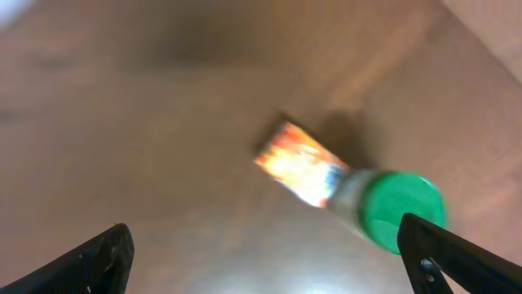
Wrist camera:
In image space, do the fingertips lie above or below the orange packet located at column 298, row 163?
below
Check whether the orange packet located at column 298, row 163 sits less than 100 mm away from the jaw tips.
nope
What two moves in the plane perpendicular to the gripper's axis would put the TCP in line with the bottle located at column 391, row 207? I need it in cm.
10.4 to the right, then 5.9 down
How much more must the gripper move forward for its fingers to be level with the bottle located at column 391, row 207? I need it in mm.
97
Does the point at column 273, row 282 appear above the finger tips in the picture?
nope
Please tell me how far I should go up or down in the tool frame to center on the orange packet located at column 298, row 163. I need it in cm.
5.3 down
